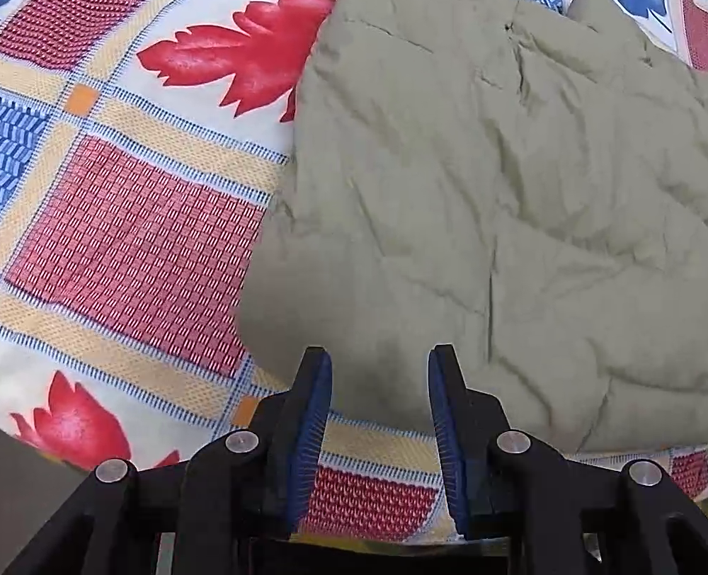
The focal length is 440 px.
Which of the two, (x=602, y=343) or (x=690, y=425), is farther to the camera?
(x=690, y=425)

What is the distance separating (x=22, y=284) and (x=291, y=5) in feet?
0.764

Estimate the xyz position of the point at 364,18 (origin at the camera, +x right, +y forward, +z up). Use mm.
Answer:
(4, 188, 133)

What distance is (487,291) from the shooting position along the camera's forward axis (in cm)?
19.1

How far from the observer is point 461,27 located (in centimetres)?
19.9

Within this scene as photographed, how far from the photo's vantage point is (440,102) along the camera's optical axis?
0.616 ft

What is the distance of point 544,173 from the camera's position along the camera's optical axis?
0.196 m

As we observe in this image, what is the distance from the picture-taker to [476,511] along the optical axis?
6.7 cm

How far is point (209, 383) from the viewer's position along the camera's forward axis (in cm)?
20.4

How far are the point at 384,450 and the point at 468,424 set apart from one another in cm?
14.3

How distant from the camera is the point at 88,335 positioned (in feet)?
0.634

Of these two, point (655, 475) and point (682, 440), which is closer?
point (655, 475)

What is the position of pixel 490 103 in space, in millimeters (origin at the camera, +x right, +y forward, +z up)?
(67, 193, 89)

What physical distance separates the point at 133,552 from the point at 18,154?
0.240m

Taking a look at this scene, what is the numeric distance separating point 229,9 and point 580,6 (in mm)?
268

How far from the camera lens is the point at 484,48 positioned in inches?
7.86

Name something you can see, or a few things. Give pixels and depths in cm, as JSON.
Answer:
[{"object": "olive quilted garment", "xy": [527, 217], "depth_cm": 20.0}, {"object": "bedspread", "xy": [95, 61], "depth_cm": 20.0}]

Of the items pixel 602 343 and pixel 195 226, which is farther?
pixel 195 226
